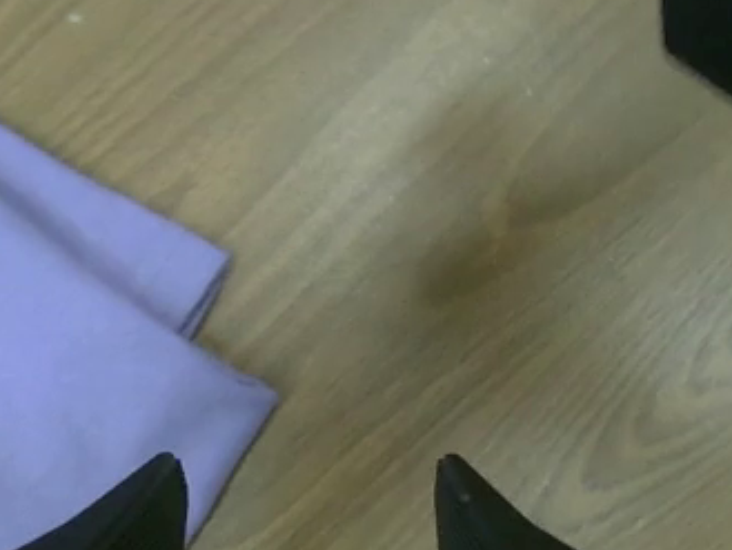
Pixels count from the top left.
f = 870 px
Question: Distance of the point at 630,346 from the lens?
Answer: About 0.243 m.

Question: Where along the depth axis is the point at 274,174, counting from the camera?
Answer: About 0.241 m.

Question: What distance separates the point at 43,330 from the point at 657,234?
Answer: About 0.166 m.

Question: Which one is closer up, the point at 530,1 or the point at 43,330?
Answer: The point at 43,330.

Question: Give the 3D distance separating the point at 530,1 and the point at 274,174.
Answer: About 0.085 m.

Question: How far back from the lens is the point at 454,116?
Answer: About 0.245 m.

Question: What's the spatial distance between the point at 630,346 and the point at 366,90?
Answer: About 0.102 m.

Question: How far away from the viewer does the point at 366,90 sit?
Answer: About 0.244 m.

